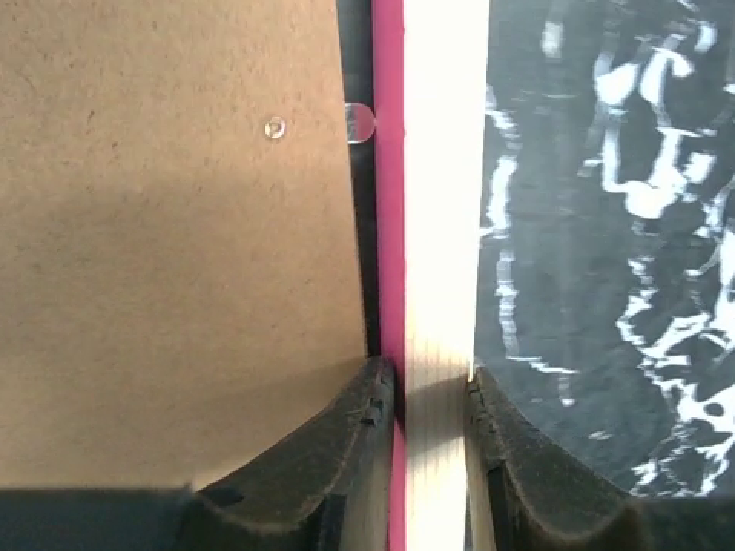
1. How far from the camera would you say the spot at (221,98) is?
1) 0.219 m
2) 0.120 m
2
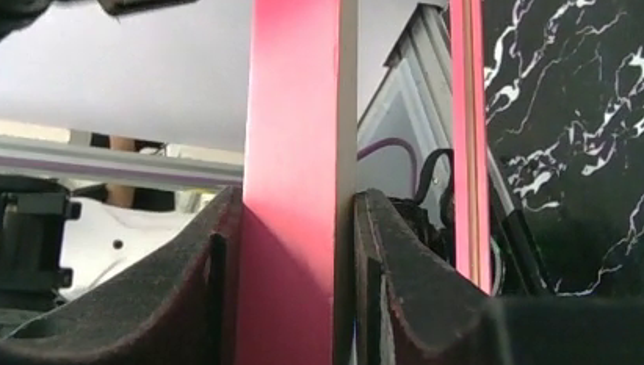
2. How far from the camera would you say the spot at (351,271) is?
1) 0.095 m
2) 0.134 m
2
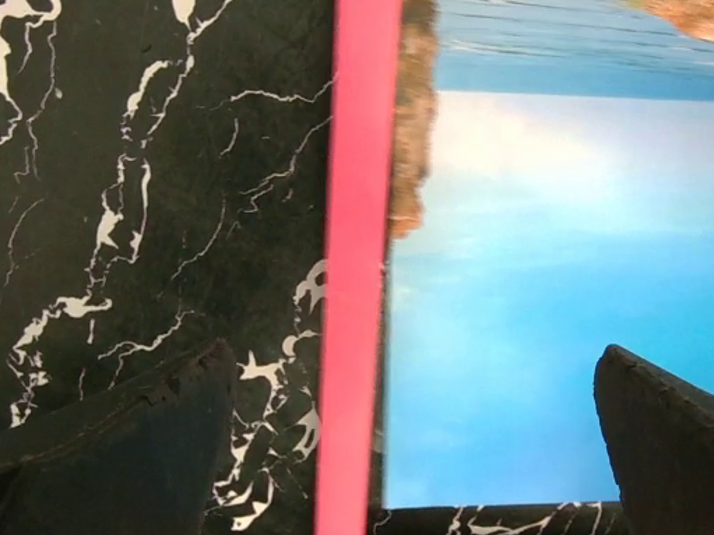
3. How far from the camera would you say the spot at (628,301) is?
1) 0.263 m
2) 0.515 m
1
